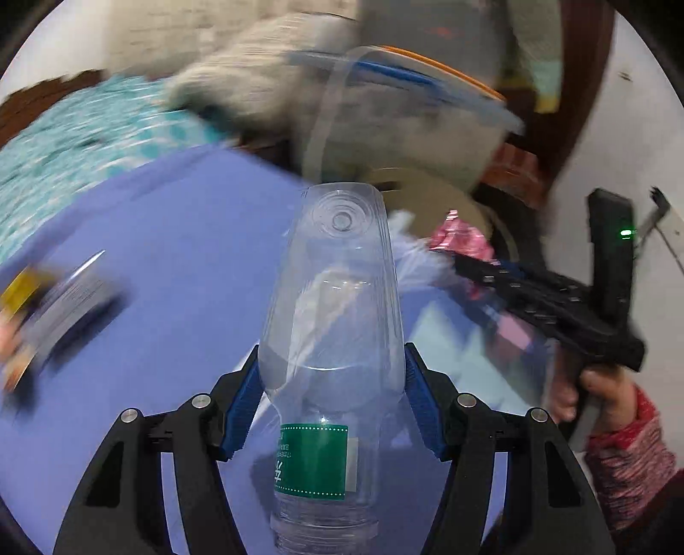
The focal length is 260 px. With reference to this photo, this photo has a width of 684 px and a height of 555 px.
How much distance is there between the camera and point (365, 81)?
0.333m

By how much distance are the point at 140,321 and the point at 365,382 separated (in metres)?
0.196

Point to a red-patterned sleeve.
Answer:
[629, 448]

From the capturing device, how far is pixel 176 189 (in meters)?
0.297

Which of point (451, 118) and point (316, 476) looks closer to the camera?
point (316, 476)

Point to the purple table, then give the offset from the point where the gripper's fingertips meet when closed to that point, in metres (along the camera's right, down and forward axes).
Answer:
(170,265), offset (-0.159, -0.057, 0.088)

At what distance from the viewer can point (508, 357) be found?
0.201m

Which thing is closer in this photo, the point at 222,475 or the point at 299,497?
the point at 299,497

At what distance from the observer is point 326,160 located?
1.630 ft

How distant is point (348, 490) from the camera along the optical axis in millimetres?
70

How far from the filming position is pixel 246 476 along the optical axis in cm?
12.4

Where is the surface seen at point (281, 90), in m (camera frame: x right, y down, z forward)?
(-0.111, -0.406, 0.421)

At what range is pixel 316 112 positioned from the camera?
16.60 inches

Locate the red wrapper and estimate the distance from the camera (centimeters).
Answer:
[460, 238], 20.6 centimeters

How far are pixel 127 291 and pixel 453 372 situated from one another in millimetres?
299

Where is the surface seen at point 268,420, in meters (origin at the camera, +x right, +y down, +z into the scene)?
(-0.043, 0.086, 0.150)

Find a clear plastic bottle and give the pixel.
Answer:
[334,308]

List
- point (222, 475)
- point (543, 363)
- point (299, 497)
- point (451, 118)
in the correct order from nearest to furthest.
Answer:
1. point (299, 497)
2. point (222, 475)
3. point (543, 363)
4. point (451, 118)

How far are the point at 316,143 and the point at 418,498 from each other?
22.22 inches

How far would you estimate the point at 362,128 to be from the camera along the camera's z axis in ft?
1.358

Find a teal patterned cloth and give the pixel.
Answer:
[86, 136]

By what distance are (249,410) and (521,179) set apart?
1.266m
